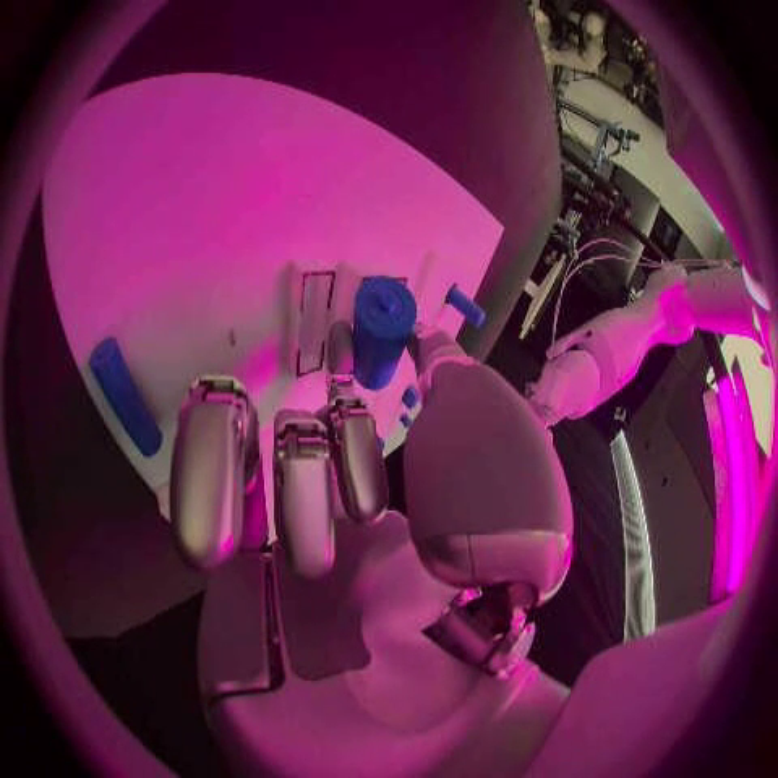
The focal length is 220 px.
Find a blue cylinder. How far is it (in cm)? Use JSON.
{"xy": [474, 315], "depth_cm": 20.8}
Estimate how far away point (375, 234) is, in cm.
12.8
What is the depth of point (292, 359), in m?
0.136
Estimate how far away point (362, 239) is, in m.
0.124
